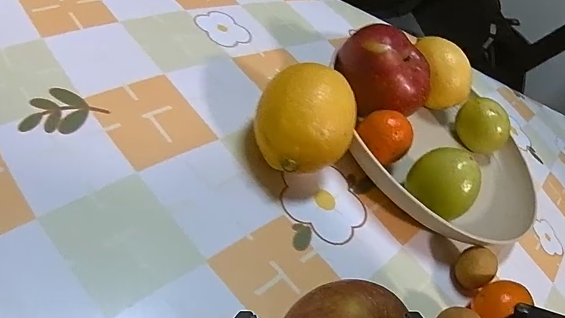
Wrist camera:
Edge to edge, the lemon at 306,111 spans 2.0 inches.
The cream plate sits 13.7 inches from the camera.
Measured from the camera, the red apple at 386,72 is 11.1 inches away.
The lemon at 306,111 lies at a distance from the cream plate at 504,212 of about 7.8 inches.
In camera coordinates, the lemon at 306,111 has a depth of 9.0 inches.
